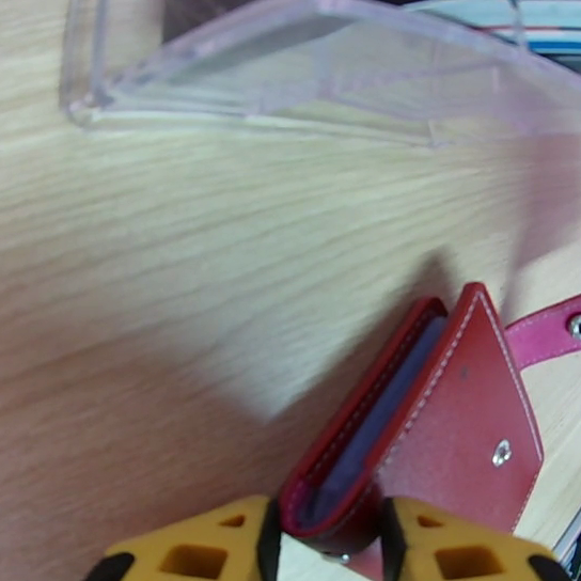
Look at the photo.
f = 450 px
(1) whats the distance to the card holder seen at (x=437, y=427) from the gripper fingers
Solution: 3.3 centimetres
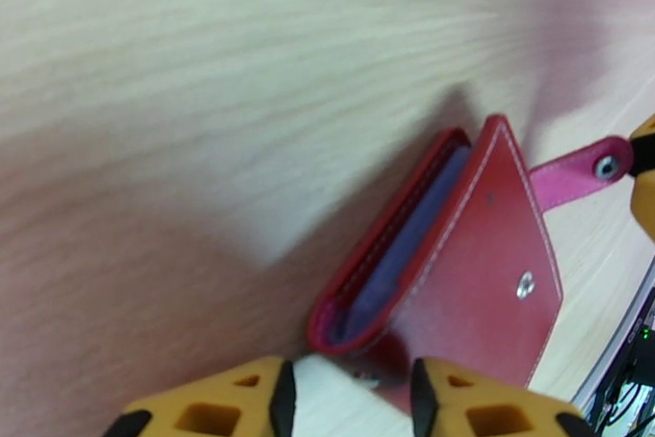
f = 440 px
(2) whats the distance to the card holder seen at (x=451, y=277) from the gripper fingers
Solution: 3.3 centimetres
